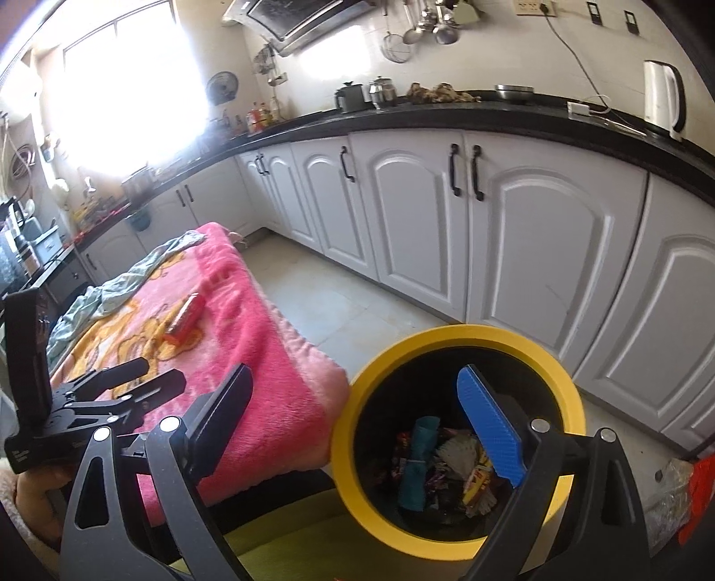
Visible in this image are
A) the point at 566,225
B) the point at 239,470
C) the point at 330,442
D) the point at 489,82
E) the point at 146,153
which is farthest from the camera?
the point at 146,153

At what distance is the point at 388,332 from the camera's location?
3.409 feet

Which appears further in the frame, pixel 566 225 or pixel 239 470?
pixel 566 225

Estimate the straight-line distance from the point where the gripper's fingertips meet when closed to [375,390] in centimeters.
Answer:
19.8

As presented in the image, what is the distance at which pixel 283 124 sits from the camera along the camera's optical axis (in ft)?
4.082

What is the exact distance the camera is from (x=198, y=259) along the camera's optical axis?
567 mm

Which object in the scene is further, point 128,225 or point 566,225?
point 128,225

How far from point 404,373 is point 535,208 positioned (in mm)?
424

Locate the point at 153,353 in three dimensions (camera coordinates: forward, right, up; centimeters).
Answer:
(34.1, -31.8, -9.4)

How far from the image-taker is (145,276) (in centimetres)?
57.5

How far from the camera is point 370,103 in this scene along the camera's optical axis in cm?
118.6

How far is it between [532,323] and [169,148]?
2.505 meters

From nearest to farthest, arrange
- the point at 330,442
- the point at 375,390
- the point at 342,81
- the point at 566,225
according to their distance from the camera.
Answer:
the point at 330,442, the point at 375,390, the point at 566,225, the point at 342,81

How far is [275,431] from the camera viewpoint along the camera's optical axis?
221 mm

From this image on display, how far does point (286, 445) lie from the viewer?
0.218 meters

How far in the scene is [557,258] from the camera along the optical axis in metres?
0.464

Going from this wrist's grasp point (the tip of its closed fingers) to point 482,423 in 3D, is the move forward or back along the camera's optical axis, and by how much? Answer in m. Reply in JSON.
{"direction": "back", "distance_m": 0.045}

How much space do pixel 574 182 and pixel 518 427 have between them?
50.5 centimetres

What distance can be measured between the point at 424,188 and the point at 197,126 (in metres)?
2.078

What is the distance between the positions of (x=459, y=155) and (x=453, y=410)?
20.17 inches

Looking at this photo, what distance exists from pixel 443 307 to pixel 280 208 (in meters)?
1.087

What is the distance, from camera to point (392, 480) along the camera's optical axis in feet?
1.201

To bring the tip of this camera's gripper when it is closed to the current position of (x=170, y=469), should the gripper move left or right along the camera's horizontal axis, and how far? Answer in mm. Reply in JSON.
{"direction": "left", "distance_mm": 51}

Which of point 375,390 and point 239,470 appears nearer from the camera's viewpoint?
point 239,470

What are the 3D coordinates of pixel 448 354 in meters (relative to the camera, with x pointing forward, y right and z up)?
(0.334, 0.120, -0.078)

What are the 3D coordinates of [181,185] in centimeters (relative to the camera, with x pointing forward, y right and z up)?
(141.3, -112.2, 70.1)

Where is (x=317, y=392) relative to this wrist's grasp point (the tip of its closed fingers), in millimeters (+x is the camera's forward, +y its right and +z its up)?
(123, -37, -58)
